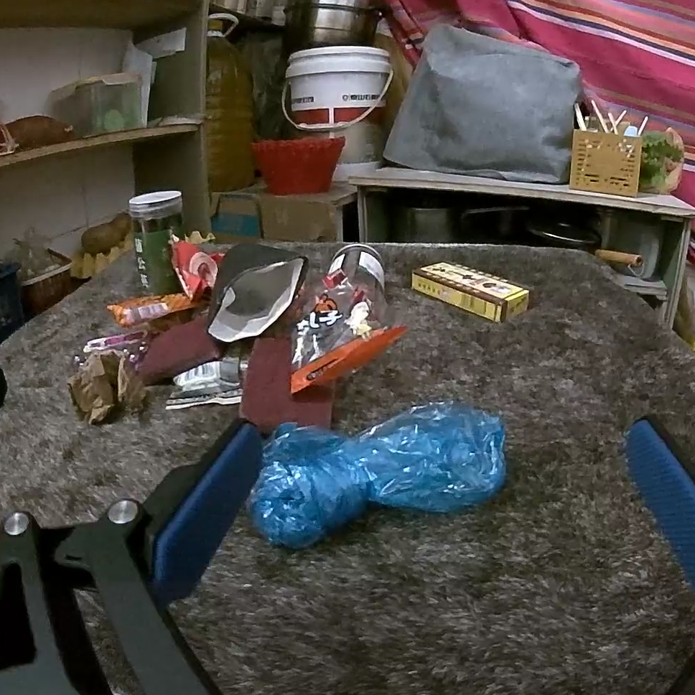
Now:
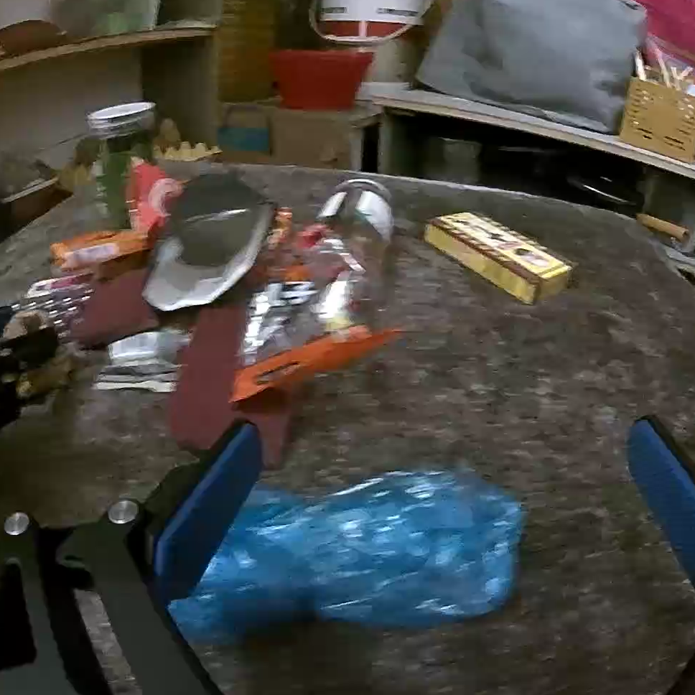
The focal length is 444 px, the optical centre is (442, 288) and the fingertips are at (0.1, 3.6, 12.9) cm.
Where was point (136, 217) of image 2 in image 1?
[183, 281]
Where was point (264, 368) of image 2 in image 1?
[312, 368]
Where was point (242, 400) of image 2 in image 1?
[296, 393]
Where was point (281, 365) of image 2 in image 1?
[325, 363]
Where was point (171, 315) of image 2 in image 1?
[230, 346]
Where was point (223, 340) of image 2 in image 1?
[276, 357]
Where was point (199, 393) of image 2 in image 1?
[264, 392]
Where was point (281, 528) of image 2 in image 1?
[340, 450]
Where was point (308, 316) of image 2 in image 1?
[339, 330]
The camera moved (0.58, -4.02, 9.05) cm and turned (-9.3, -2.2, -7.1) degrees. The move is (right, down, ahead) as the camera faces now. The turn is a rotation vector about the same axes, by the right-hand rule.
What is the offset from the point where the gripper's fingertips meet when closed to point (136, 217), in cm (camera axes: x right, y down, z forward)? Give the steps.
In image 1: (183, 281)
Lens distortion: too large to triangulate
Depth by eye ≈ 25.5 cm
Right of the camera ≈ -21.6 cm
Down from the camera ≈ -5.0 cm
Offset = (right, down, depth) − fingertips = (-21.6, -5.0, 25.5) − (0.1, 3.6, 12.9) = (-21.7, -8.6, 12.6) cm
Between the fingers? no
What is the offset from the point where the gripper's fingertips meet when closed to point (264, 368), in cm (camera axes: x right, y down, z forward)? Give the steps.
In image 1: (312, 368)
Lens distortion: small
Corrected for the turn = (312, 368) rotated by (9.3, 2.2, 7.1) degrees = (328, 280)
Disparity in y = 280 − 368 = -88 px
Pixels from centre = 280 − 288 = -8 px
Depth = (focal length × move down − pixels from centre × move ahead) ÷ disparity = (444 × (-4.02) − (-8) × 9.05) ÷ (-88) = (-1784.88 − (-72.4)) ÷ (-88) = -1712.48 ÷ (-88) = 19.5 cm
Right of the camera ≈ -8.4 cm
Down from the camera ≈ 3.7 cm
Offset = (right, down, depth) − fingertips = (-8.4, 3.7, 19.5) − (0.1, 3.6, 12.9) = (-8.5, 0.1, 6.6) cm
Between the fingers? no
